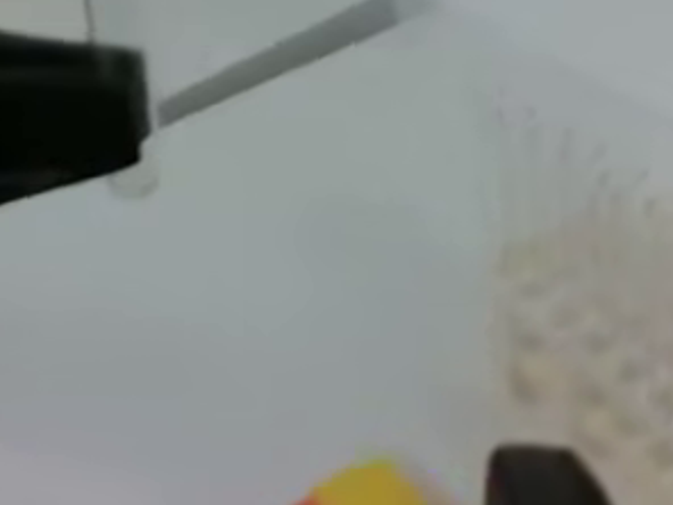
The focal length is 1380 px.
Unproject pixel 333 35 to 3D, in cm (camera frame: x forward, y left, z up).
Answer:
(88.0, 0.2, 13.8)

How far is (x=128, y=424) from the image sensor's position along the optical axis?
1.972 ft

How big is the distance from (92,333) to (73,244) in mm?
73

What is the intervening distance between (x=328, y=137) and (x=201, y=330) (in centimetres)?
16.8

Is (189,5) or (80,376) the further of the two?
(189,5)

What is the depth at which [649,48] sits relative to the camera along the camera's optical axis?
0.760 m

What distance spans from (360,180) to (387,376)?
0.493 ft

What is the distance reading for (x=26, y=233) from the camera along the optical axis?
0.716 m

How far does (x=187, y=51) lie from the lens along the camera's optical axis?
2.800ft

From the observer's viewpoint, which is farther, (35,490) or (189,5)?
(189,5)

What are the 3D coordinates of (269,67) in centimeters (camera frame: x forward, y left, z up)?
(85.4, 4.1, 11.5)

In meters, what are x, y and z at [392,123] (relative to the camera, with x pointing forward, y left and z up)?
(0.773, -0.031, 0.071)

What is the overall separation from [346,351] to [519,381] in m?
0.079

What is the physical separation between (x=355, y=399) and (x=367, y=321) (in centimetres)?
5.1

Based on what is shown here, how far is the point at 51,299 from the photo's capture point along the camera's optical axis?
2.204 ft

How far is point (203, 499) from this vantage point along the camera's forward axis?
22.22 inches

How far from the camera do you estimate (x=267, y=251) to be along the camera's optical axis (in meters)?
0.690

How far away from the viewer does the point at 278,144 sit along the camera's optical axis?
764 mm

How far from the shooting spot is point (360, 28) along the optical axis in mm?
892

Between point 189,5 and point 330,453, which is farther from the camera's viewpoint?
point 189,5

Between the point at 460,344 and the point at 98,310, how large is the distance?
0.567 ft
